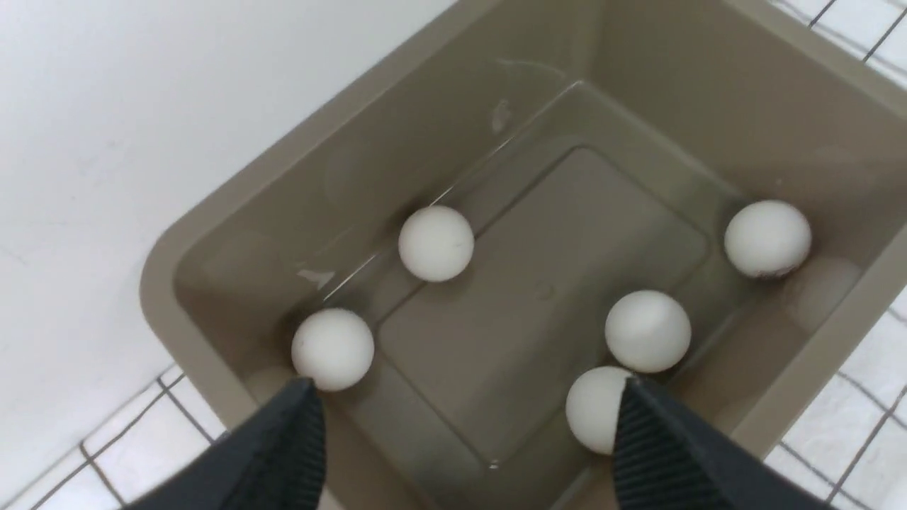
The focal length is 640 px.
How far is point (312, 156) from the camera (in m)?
0.28
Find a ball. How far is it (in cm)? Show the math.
Position in the image: (647, 323)
Endpoints: (609, 312), (686, 350)
Size in pixels = sqrt((686 - 609)**2 + (350 - 312)**2) = 86 px
True size ~ 3.9 cm
Depth = focal length * true size / size in pixels = 640 * 3.9 / 86 = 29.0 cm
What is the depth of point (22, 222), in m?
0.21
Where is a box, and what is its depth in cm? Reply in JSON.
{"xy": [596, 121], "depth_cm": 38.8}
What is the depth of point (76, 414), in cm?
30.9
